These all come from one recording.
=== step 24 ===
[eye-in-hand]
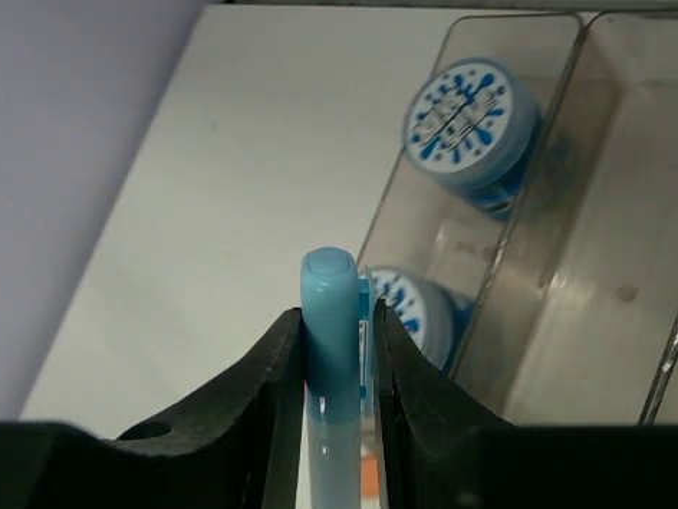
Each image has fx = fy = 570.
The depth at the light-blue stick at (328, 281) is 0.13 meters.
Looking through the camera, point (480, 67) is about 0.27 meters away.
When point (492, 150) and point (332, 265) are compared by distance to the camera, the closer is point (332, 265).
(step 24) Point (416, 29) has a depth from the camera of 0.41 meters.
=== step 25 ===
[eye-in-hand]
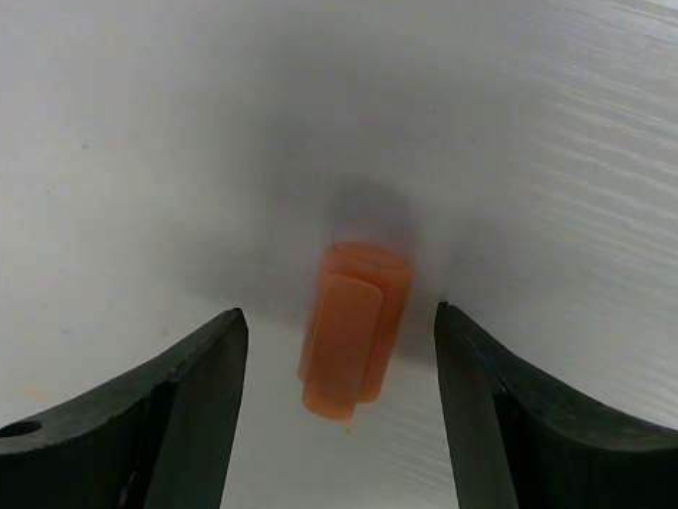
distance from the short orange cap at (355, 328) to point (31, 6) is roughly 0.12 meters
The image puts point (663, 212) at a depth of 0.12 meters.
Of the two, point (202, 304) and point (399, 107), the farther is point (202, 304).
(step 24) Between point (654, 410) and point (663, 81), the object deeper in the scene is point (663, 81).
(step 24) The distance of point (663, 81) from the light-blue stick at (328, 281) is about 0.24 meters.
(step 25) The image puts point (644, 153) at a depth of 0.12 meters.
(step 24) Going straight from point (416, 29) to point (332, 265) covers 0.32 meters.
